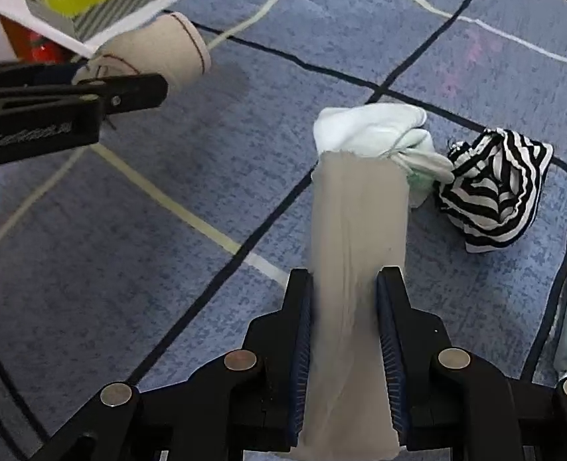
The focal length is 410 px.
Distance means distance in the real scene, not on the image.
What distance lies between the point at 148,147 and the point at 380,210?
0.676 feet

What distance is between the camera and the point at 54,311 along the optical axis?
0.218 meters

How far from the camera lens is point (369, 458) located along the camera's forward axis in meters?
0.104

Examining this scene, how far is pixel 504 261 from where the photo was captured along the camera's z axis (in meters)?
0.201

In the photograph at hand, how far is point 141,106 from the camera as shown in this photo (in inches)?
7.81

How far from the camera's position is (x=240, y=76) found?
0.310 m

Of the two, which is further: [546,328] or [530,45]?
[530,45]

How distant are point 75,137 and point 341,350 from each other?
123 millimetres

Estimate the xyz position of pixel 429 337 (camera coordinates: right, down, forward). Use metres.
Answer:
(0.033, 0.026, 0.088)

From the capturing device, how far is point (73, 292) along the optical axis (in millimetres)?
224

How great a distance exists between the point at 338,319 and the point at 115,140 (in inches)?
9.50

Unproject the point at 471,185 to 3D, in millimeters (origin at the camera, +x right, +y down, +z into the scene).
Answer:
(102, -23, 204)

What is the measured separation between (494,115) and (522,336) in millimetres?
166

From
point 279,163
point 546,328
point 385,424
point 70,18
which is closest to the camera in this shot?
point 385,424

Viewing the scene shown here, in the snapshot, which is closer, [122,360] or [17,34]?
[122,360]

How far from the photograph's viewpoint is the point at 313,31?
33.7 centimetres

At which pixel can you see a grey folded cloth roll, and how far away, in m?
[356, 256], 0.122 m

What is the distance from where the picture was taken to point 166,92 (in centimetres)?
20.8
